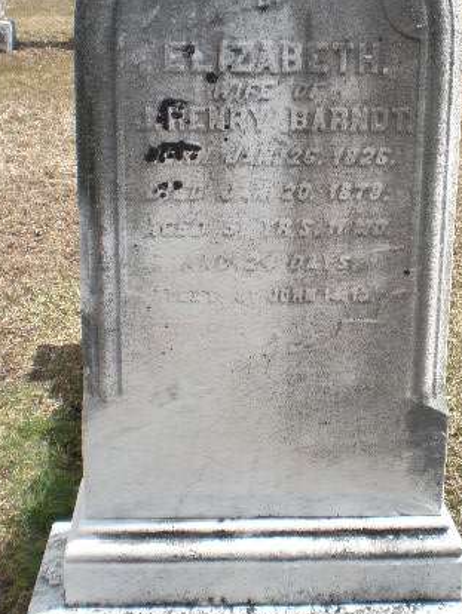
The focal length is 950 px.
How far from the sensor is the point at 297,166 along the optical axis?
232cm

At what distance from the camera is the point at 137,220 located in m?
2.35

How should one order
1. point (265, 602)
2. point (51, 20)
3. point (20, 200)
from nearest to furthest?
point (265, 602), point (20, 200), point (51, 20)

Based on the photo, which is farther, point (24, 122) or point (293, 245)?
point (24, 122)

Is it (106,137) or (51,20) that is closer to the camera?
(106,137)

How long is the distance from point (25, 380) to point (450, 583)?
2.70 meters

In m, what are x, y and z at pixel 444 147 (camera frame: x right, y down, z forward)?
(0.52, -0.39, 2.29)

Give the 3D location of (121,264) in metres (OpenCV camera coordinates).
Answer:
(-0.28, -0.11, 2.39)

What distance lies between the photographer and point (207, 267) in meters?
2.41

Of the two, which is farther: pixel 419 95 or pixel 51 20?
pixel 51 20

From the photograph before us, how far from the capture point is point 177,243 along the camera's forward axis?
2.38 m

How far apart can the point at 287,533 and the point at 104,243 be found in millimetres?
919

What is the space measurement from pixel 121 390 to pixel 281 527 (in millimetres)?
567

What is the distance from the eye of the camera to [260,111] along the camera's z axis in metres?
2.27

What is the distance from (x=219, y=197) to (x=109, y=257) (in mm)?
313

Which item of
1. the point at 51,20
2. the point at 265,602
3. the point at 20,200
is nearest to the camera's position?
the point at 265,602

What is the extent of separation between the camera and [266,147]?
90.4 inches

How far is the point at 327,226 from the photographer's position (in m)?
2.38

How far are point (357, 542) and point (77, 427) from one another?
203 centimetres

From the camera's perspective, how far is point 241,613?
2574 millimetres

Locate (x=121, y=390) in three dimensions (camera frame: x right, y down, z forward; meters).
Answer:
(-0.29, 0.22, 2.50)

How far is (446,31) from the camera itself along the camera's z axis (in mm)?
2183

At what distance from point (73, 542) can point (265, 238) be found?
3.10ft
